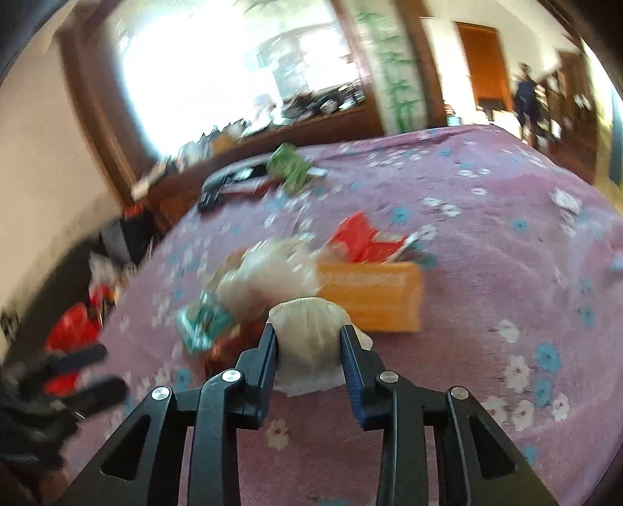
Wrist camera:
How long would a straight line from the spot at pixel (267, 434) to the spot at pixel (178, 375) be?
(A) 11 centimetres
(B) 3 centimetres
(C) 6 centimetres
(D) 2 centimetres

A

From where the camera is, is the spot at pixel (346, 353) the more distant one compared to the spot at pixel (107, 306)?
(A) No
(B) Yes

A

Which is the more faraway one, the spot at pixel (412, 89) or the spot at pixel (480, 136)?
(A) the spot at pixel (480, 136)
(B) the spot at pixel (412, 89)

B

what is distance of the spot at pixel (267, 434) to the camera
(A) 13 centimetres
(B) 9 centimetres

A

